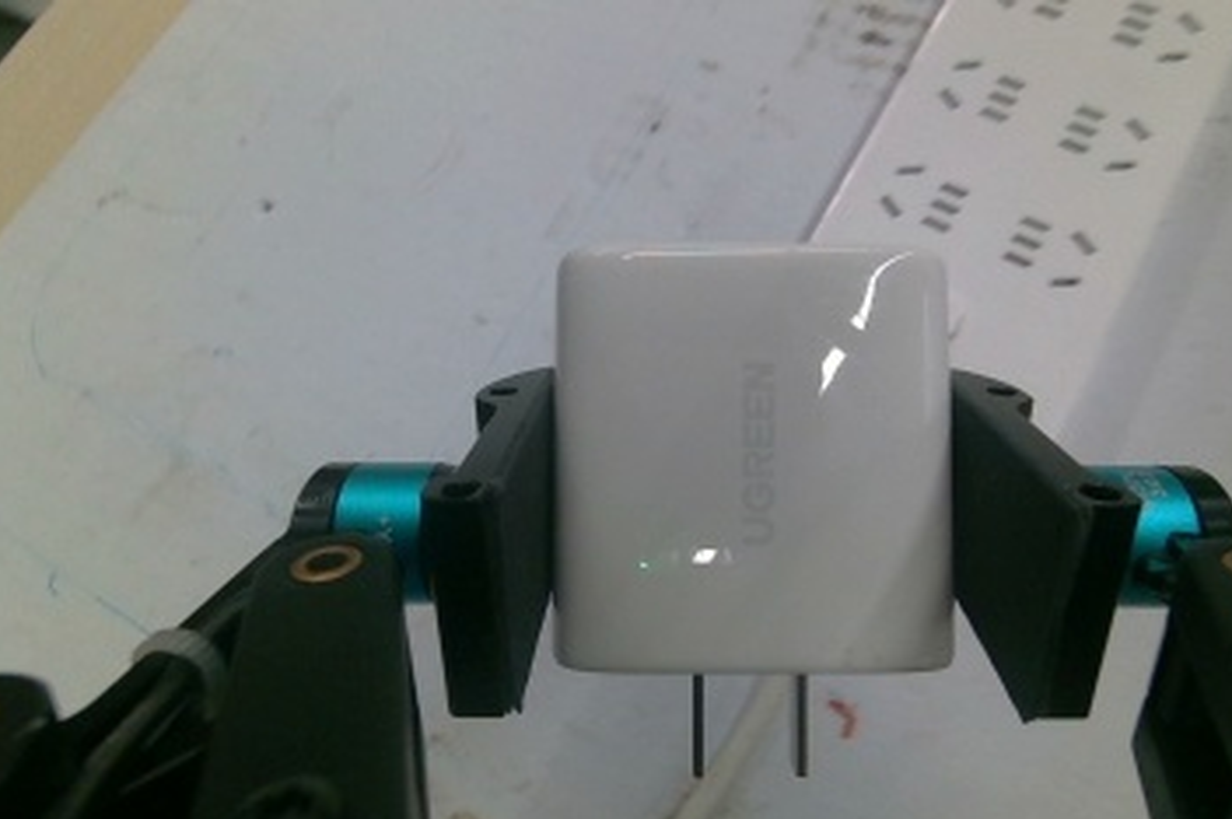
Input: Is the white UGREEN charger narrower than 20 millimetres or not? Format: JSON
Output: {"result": false}
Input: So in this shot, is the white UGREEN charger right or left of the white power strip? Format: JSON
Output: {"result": "left"}
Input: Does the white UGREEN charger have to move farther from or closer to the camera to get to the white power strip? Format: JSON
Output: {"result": "farther"}
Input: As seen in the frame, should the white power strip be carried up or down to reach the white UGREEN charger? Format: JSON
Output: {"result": "down"}
